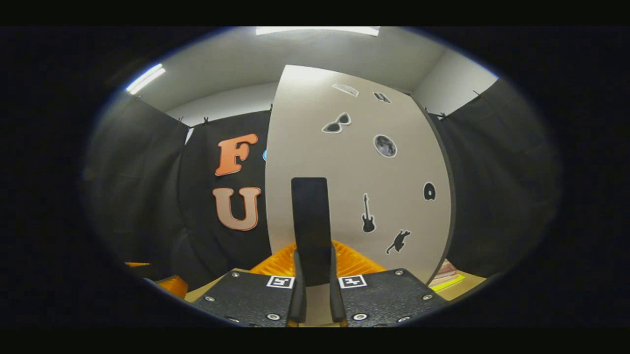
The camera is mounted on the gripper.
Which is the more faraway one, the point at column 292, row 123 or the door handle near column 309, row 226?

The point at column 292, row 123, I'd say.

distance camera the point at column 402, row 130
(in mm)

About 237 millimeters from the camera.

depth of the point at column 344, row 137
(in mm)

Close to 207 millimeters.

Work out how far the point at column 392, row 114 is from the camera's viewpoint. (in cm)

Its depth is about 24.3 centimeters.

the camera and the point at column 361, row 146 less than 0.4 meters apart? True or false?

True

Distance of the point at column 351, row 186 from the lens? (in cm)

Roughly 19.3 centimeters from the viewpoint.

